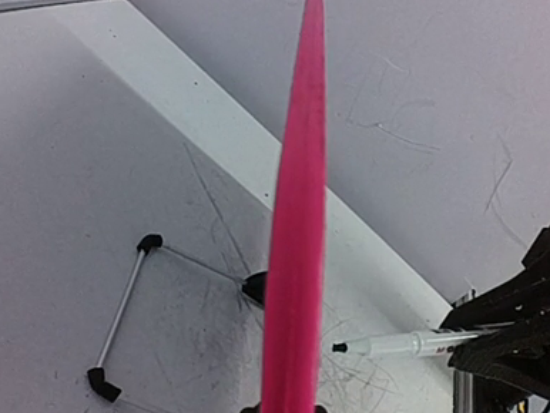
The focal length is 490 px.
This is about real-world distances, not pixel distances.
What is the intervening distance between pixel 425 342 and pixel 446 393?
45.1cm

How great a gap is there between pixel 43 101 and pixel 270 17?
366 millimetres

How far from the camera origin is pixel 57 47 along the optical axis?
494 millimetres

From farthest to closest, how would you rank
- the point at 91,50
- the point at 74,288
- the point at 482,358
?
the point at 91,50 > the point at 74,288 > the point at 482,358

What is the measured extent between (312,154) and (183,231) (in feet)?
1.279

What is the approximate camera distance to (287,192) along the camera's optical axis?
65 millimetres

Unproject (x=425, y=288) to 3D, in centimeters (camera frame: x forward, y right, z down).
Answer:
(71.0, 22.8, 12.7)

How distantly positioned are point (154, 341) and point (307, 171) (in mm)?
315

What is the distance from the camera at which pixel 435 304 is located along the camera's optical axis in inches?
27.27

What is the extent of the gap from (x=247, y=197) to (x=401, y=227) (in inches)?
11.45

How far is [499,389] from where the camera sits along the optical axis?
0.577 metres

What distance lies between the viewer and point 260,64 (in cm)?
69.7

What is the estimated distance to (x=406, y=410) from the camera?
48.3 cm

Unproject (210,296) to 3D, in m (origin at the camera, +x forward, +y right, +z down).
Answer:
(0.415, -0.056, 0.079)

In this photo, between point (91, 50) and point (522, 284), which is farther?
point (91, 50)

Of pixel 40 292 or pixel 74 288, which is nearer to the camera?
pixel 40 292

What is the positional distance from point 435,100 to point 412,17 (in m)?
0.119

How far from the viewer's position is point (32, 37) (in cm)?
47.3

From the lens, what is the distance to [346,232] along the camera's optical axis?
2.168ft

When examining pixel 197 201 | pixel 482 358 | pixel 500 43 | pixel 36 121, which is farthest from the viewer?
pixel 500 43

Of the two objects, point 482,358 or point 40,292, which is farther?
point 40,292

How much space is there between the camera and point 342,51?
653 millimetres

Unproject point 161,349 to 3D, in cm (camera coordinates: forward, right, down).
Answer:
(34.8, -8.5, 10.8)
